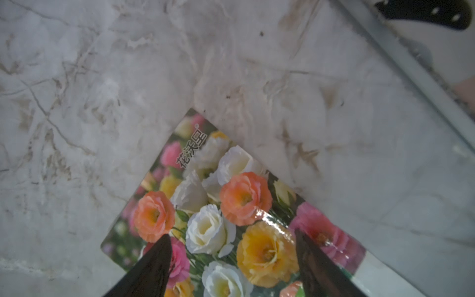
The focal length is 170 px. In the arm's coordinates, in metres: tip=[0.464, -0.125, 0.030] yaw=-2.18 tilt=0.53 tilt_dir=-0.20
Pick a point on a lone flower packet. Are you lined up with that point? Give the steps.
Lone flower packet: at (231, 206)
Spot straight below the gripper: (238, 235)
Gap right in the image: about -0.004 m
Gap up in the image: about 0.017 m
Image right, in the arm's axes = (cos(yaw), sin(yaw)) = (cos(-2.18), sin(-2.18)) = (-0.572, -0.820)
Image up, in the arm's axes = (-sin(yaw), cos(yaw)) = (0.820, -0.572)
Move = gap right * image right + gap up * image up = -0.004 * (-0.572, -0.820) + 0.017 * (0.820, -0.572) = (0.016, -0.006) m
Target = tip + move = (0.464, -0.125) + (0.016, -0.006) = (0.480, -0.131) m
Length of the move = sqrt(0.016^2 + (-0.006)^2) = 0.017 m
Lined up (within 0.02 m)? 0.017 < 0.02, so yes
